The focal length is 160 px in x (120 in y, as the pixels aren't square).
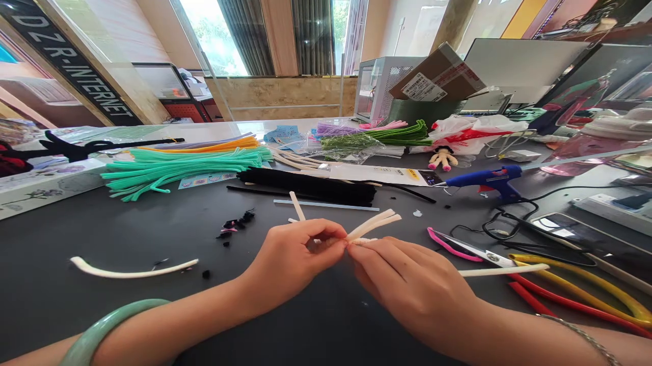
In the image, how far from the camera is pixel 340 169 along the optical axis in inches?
15.74

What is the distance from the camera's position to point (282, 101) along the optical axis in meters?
2.15

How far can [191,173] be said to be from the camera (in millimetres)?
399

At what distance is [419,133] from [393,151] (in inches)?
3.87

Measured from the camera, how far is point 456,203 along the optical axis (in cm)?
31.1

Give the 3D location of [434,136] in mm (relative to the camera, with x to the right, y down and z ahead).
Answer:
(330, -189, 483)

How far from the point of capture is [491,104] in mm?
847

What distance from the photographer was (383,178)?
0.37 meters

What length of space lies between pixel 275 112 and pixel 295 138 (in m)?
1.93

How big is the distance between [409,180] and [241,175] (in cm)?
40.1

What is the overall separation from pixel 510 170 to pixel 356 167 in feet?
0.89

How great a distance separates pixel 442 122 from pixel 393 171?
294 millimetres

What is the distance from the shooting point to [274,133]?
2.091ft

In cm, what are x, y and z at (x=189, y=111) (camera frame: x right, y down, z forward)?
(-236.5, -166.4, 278.0)

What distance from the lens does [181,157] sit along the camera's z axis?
0.42 metres

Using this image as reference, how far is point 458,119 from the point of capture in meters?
0.47

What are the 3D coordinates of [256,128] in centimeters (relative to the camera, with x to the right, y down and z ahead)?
(-113.1, -121.1, 263.7)

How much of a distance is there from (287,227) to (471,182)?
14.13 inches
